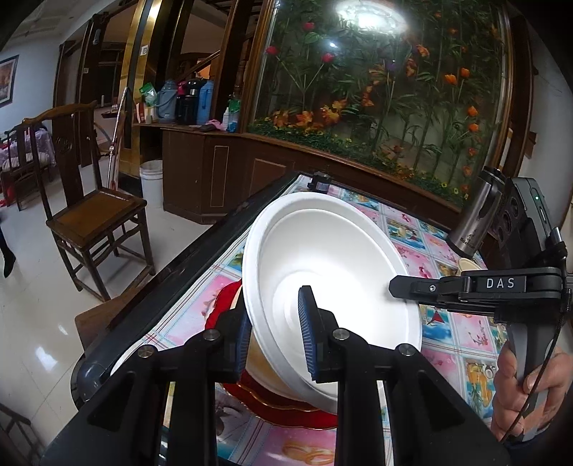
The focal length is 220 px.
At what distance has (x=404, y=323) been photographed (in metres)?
0.14

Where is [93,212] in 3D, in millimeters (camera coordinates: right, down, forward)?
(-838, -103, 756)

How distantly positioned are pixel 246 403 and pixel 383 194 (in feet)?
4.63

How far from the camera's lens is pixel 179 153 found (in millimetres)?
1437

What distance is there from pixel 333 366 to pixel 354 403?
0.02 meters

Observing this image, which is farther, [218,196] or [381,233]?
[218,196]

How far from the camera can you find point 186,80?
1.47 meters

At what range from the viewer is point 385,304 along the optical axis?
0.537 feet

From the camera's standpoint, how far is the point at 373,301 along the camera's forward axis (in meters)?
0.17

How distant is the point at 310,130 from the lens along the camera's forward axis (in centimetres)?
131.4

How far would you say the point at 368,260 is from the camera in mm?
180

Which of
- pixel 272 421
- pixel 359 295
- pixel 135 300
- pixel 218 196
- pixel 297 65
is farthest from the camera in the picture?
pixel 218 196

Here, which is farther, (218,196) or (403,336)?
(218,196)

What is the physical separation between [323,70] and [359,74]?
23.0 centimetres

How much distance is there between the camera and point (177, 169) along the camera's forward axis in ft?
4.94

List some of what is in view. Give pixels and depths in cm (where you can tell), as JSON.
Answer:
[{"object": "wooden chair", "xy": [86, 212], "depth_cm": 74.7}, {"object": "steel thermos", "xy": [478, 215]}]

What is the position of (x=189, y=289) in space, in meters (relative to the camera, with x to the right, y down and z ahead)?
(-0.116, 0.072, 0.276)

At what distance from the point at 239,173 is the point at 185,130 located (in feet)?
1.68
